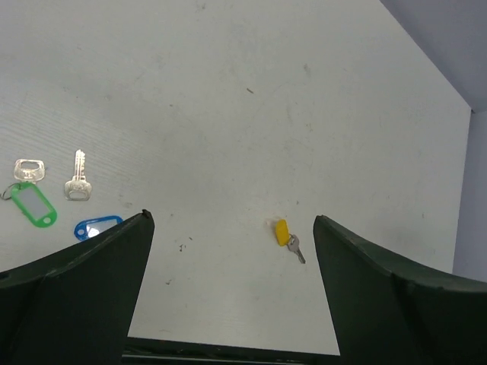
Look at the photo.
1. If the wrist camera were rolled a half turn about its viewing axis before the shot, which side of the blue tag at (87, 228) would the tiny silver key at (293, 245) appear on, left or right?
left
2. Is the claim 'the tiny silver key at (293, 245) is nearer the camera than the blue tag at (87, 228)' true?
no
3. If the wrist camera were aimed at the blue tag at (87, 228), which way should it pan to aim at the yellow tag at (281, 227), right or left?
right
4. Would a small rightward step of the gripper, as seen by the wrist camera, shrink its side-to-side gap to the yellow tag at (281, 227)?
yes
